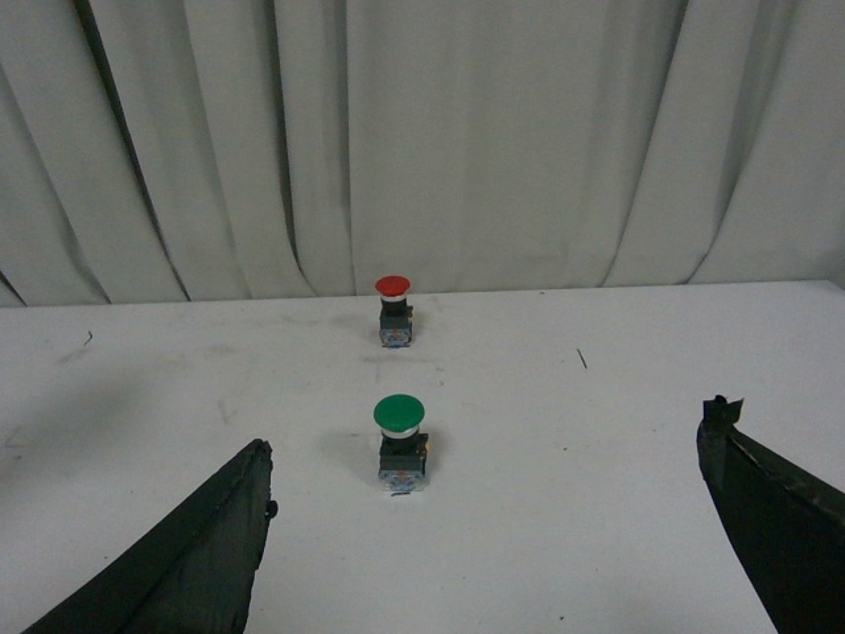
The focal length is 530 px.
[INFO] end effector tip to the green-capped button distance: 29.7 centimetres
